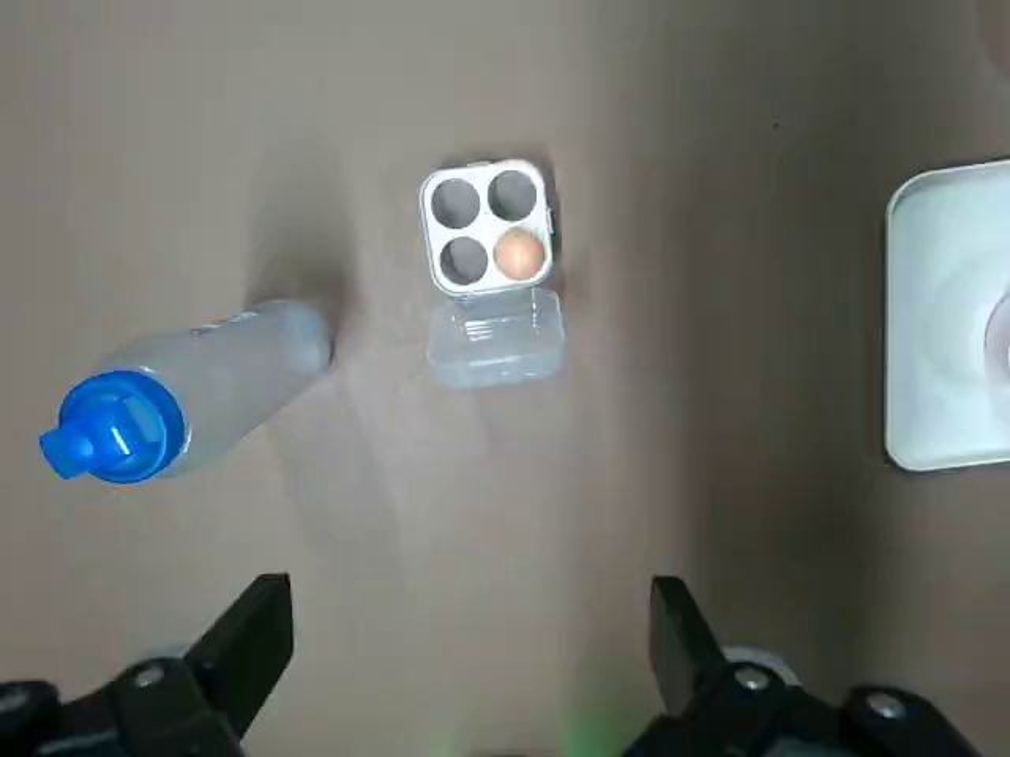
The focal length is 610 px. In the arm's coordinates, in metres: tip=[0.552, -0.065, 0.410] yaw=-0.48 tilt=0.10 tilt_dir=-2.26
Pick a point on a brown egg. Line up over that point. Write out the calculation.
Brown egg: pixel (521, 256)
Spot straight below the gripper: (510, 369)
Gap right in the image: about 0.007 m
Gap up in the image: about 0.076 m
Image right, in the arm's axes = (cos(yaw), sin(yaw)) = (cos(-0.48), sin(-0.48)) = (0.887, -0.462)
Image up, in the arm's axes = (-sin(yaw), cos(yaw)) = (0.462, 0.887)
Move = gap right * image right + gap up * image up = 0.007 * (0.887, -0.462) + 0.076 * (0.462, 0.887) = (0.041, 0.064) m
Goal = tip + move = (0.552, -0.065) + (0.041, 0.064) = (0.593, -0.001) m
Distance to move = sqrt(0.041^2 + 0.064^2) = 0.076 m
Already lined up (within 0.02 m)? 0.076 >= 0.02, so no
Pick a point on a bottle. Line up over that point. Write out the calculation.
Bottle: pixel (166, 402)
Spot straight below the gripper: (510, 369)
Gap right in the image: about -0.183 m
Gap up in the image: about 0.004 m
Image right, in the arm's axes = (cos(yaw), sin(yaw)) = (cos(-0.48), sin(-0.48)) = (0.887, -0.462)
Image up, in the arm's axes = (-sin(yaw), cos(yaw)) = (0.462, 0.887)
Move = gap right * image right + gap up * image up = -0.183 * (0.887, -0.462) + 0.004 * (0.462, 0.887) = (-0.160, 0.088) m
Goal = tip + move = (0.552, -0.065) + (-0.160, 0.088) = (0.392, 0.023) m
Distance to move = sqrt((-0.160)^2 + 0.088^2) = 0.183 m
Already lined up (within 0.02 m)? 0.183 >= 0.02, so no
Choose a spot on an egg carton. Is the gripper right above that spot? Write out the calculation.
Egg carton: pixel (471, 204)
Spot straight below the gripper: (510, 369)
Gap right in the image: about -0.035 m
Gap up in the image: about 0.118 m
Image right, in the arm's axes = (cos(yaw), sin(yaw)) = (cos(-0.48), sin(-0.48)) = (0.887, -0.462)
Image up, in the arm's axes = (-sin(yaw), cos(yaw)) = (0.462, 0.887)
Move = gap right * image right + gap up * image up = -0.035 * (0.887, -0.462) + 0.118 * (0.462, 0.887) = (0.023, 0.121) m
Goal = tip + move = (0.552, -0.065) + (0.023, 0.121) = (0.575, 0.056) m
Distance to move = sqrt(0.023^2 + 0.121^2) = 0.123 m
Lined up (within 0.02 m)? 0.123 >= 0.02, so no
